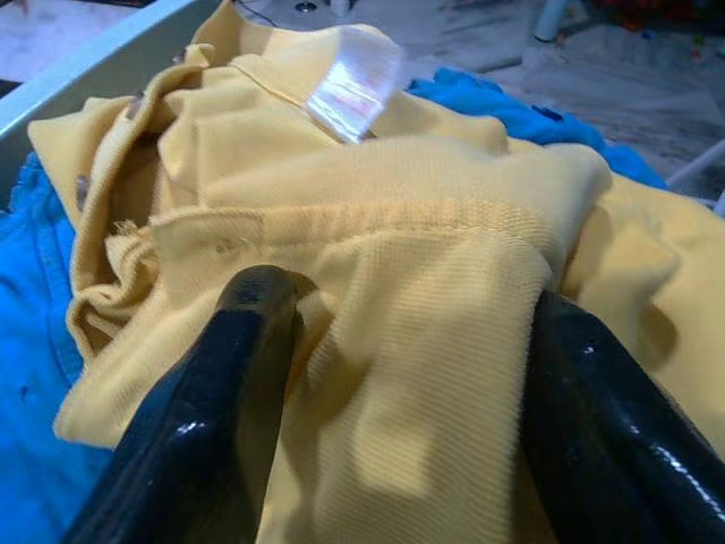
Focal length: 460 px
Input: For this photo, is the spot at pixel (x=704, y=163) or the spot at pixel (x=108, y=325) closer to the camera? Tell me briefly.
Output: The spot at pixel (x=108, y=325), I think.
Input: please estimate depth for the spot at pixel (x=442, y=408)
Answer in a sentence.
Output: It's 73 mm away.
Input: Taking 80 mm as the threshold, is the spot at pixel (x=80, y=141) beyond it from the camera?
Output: Yep
